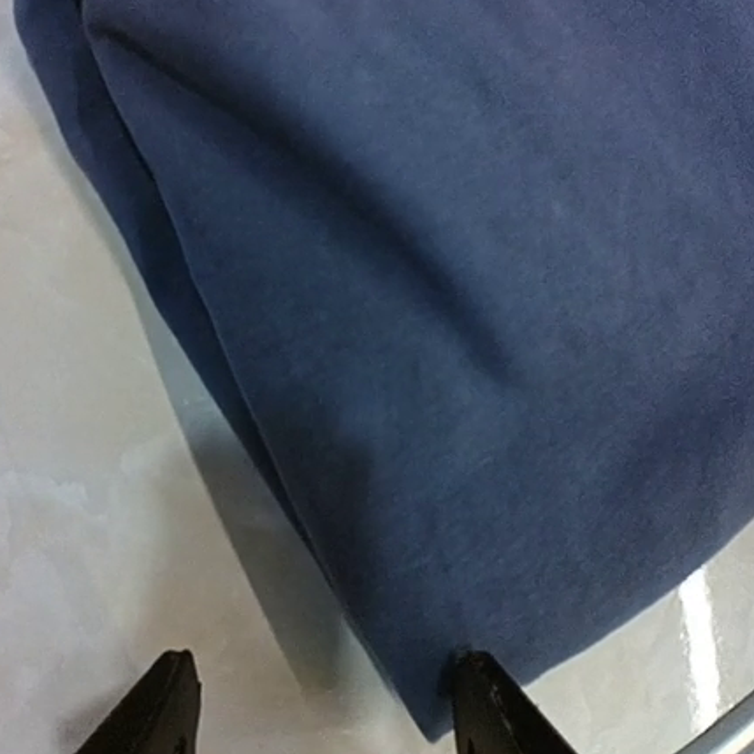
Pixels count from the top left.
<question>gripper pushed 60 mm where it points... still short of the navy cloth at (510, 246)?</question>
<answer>No</answer>
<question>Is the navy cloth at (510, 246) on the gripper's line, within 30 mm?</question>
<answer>No</answer>
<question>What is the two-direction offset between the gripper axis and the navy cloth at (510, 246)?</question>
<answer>36 mm right, 63 mm up</answer>
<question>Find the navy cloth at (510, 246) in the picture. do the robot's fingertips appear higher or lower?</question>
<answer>Lower</answer>
